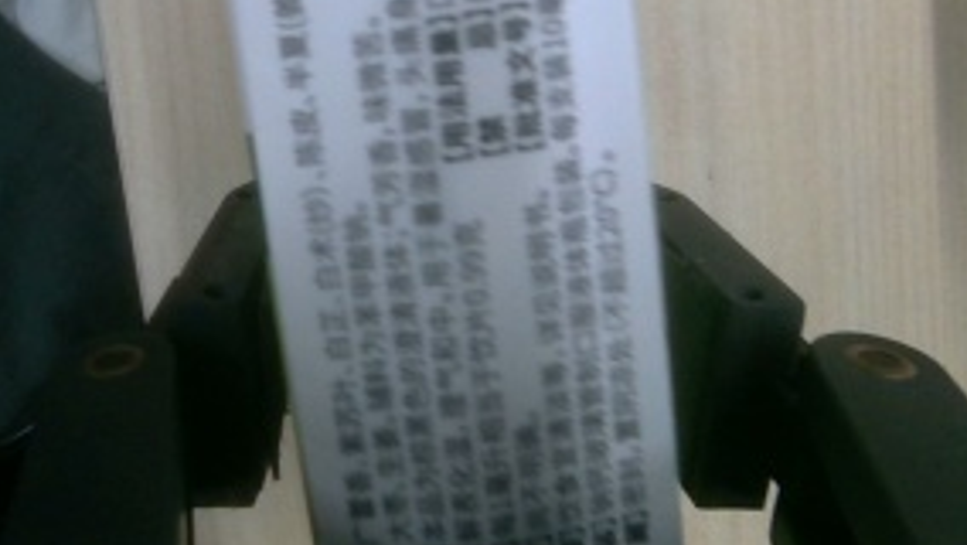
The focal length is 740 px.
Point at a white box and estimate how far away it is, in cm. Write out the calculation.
Position in the image: (434, 114)
Edge pixels: (260, 199), (649, 158)
Size in pixels = √((649 − 260)² + (199 − 158)²) = 391 px
Actual size ≈ 2.4 cm
Distance from the camera = focal length × actual size / size in pixels = 740 × 2.4 / 391 = 4.5 cm
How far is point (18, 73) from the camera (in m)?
0.216
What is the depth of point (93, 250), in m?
0.233
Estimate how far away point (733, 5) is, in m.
0.140
